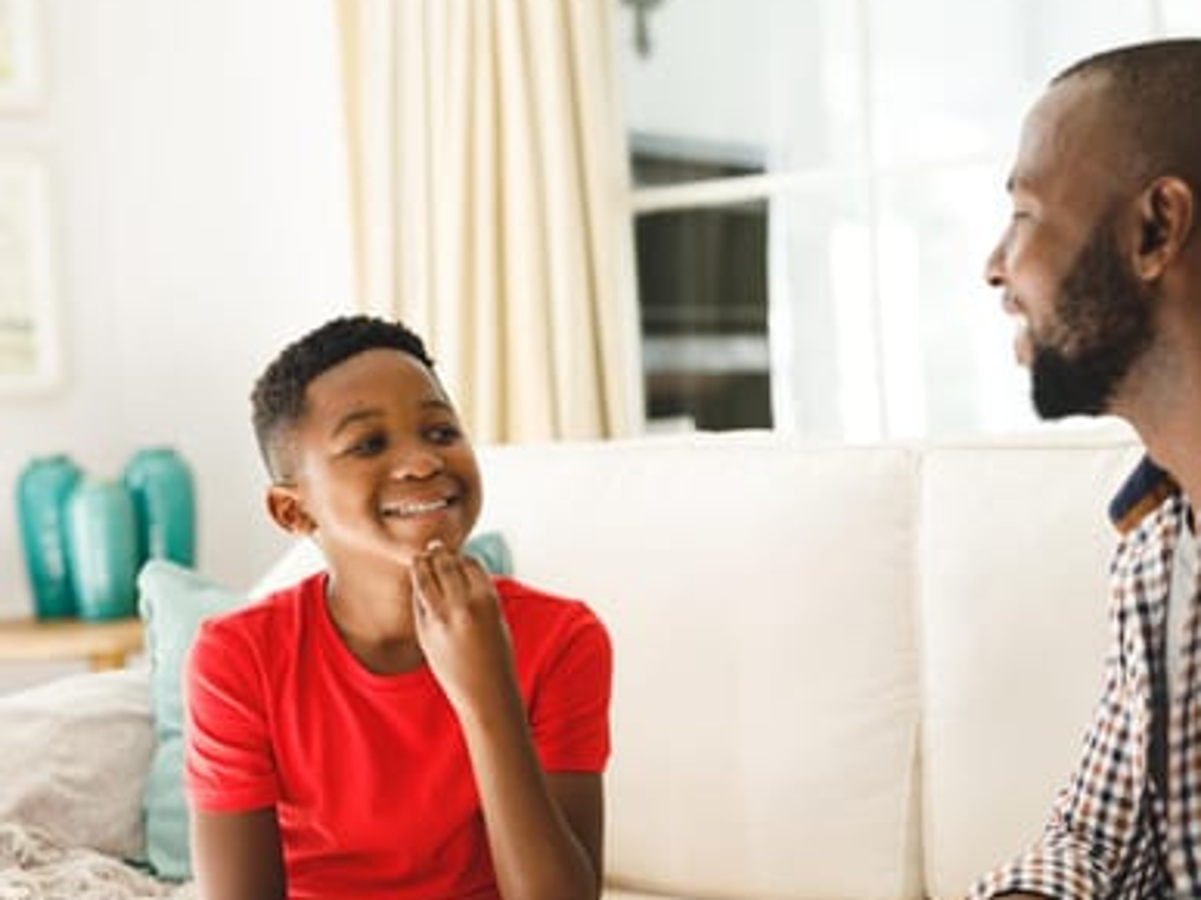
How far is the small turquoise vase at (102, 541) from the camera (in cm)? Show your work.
Endpoints: (99, 478), (107, 621)
Physical size ≈ 25.2 cm
Apparent size = √((107 − 99)² + (621 − 478)²) = 143 px
Focal length ≈ 2090 px
Distance from the camera = focal length × physical size ÷ apparent size = 2090 × 25.2 ÷ 143 = 368.3 cm
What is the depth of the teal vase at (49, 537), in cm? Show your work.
Endpoints: (50, 454), (42, 620)
Physical size ≈ 29.8 cm
Apparent size = √((50 − 42)² + (620 − 454)²) = 166 px
Distance from the camera = focal length × physical size ÷ apparent size = 2090 × 29.8 ÷ 166 = 375.2 cm
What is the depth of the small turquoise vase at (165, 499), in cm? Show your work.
Endpoints: (153, 446), (170, 562)
Physical size ≈ 20.9 cm
Apparent size = √((170 − 153)² + (562 − 446)²) = 117 px
Distance from the camera = focal length × physical size ÷ apparent size = 2090 × 20.9 ÷ 117 = 373.3 cm
